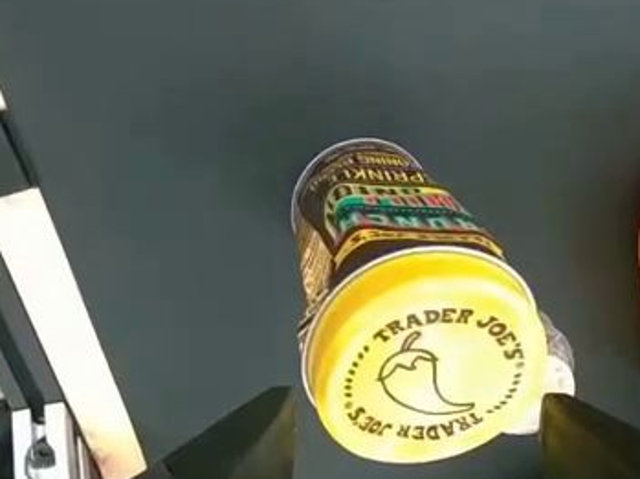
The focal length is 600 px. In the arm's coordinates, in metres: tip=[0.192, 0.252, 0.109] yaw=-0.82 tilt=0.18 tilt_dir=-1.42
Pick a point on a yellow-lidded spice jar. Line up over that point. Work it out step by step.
Yellow-lidded spice jar: pixel (419, 378)
Spot straight below the gripper: (411, 378)
Error right in the image ≈ 0.001 m
Error up in the image ≈ -0.001 m
Image right, in the arm's axes = (cos(yaw), sin(yaw)) = (cos(-0.82), sin(-0.82)) = (0.682, -0.731)
Image up, in the arm's axes = (-sin(yaw), cos(yaw)) = (0.731, 0.682)
Move = error right · image right + error up · image up = 0.001 · (0.682, -0.731) + (-0.001) · (0.731, 0.682) = (0.000, -0.001) m
New position = tip + move = (0.192, 0.252) + (0.000, -0.001) = (0.192, 0.251) m
Distance to move = √(0.000² + (-0.001)²) = 0.001 m
Lined up before the move (within 0.02 m)? 0.001 < 0.02, so yes
